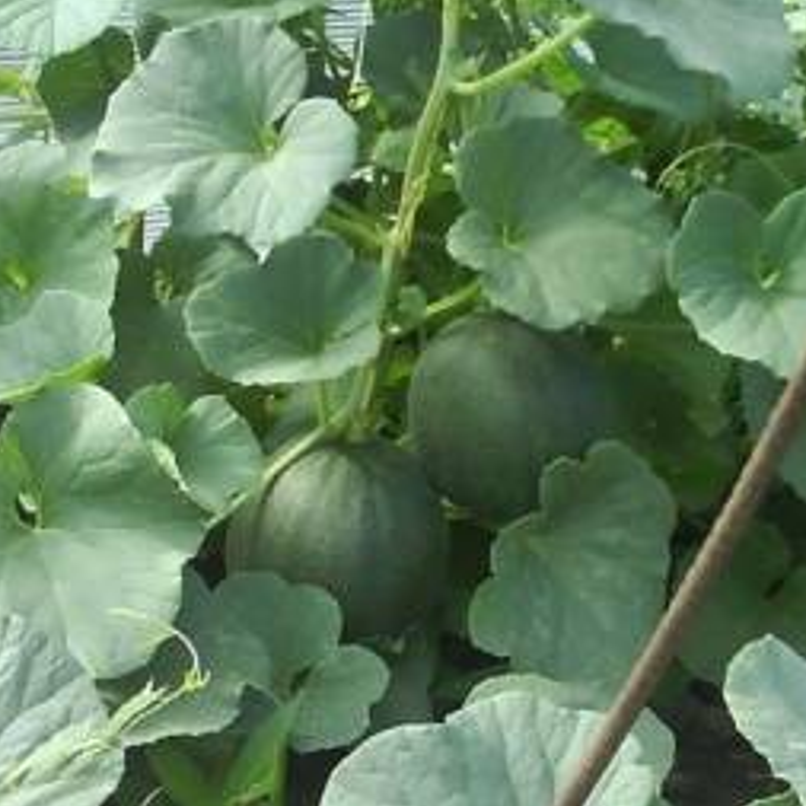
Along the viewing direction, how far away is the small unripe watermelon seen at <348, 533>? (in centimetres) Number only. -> 166.3
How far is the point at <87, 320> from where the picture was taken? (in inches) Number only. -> 63.7
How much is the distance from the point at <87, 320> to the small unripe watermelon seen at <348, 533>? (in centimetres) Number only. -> 18.9
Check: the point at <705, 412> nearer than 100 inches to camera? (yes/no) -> Yes
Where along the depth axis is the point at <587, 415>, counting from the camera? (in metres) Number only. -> 1.710
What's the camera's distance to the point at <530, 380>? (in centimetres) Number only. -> 168.8
